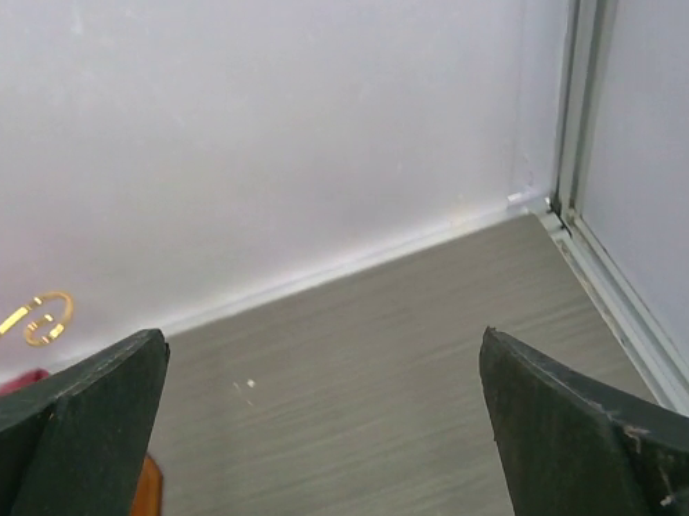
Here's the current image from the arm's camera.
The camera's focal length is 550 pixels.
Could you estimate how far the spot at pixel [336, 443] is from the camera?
559 mm
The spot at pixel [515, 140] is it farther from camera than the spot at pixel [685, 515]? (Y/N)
Y
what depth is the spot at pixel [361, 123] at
564 mm
